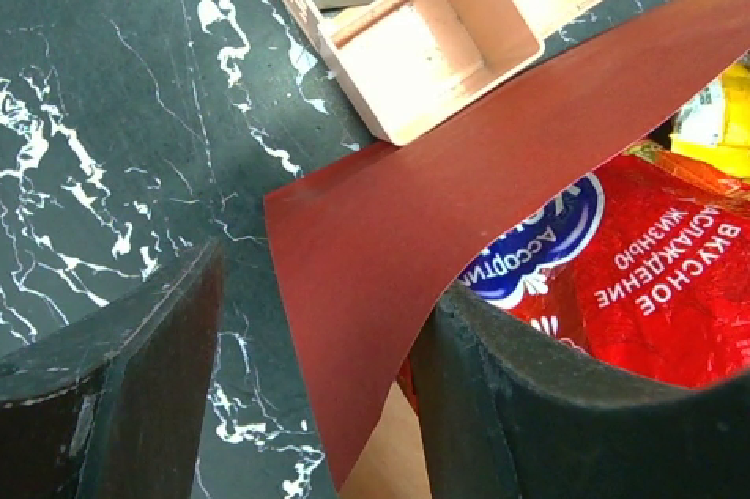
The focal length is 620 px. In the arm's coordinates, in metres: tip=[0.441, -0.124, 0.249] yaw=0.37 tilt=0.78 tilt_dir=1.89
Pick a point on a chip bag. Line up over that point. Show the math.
Chip bag: pixel (668, 269)
Going straight down, the gripper lands at: (298, 182)
Error right in the image ≈ 0.150 m
Error up in the image ≈ -0.026 m
Image right, in the arm's axes = (cos(yaw), sin(yaw)) = (cos(0.37), sin(0.37)) = (0.932, 0.362)
Image up, in the arm's axes = (-sin(yaw), cos(yaw)) = (-0.362, 0.932)
Move = error right · image right + error up · image up = 0.150 · (0.932, 0.362) + (-0.026) · (-0.362, 0.932) = (0.149, 0.030) m
New position = tip + move = (0.441, -0.124) + (0.149, 0.030) = (0.590, -0.094) m
Length of the move = √(0.149² + 0.030²) = 0.152 m
Lined up before the move (within 0.02 m)? 0.152 ≥ 0.02, so no
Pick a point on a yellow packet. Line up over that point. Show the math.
Yellow packet: pixel (739, 128)
Going straight down, the gripper lands at: (298, 182)
Error right in the image ≈ 0.213 m
Error up in the image ≈ 0.032 m
Image right, in the arm's axes = (cos(yaw), sin(yaw)) = (cos(0.37), sin(0.37)) = (0.932, 0.362)
Image up, in the arm's axes = (-sin(yaw), cos(yaw)) = (-0.362, 0.932)
Move = error right · image right + error up · image up = 0.213 · (0.932, 0.362) + 0.032 · (-0.362, 0.932) = (0.187, 0.107) m
New position = tip + move = (0.441, -0.124) + (0.187, 0.107) = (0.628, -0.017) m
Length of the move = √(0.187² + 0.107²) = 0.215 m
Lined up before the move (within 0.02 m)? 0.215 ≥ 0.02, so no
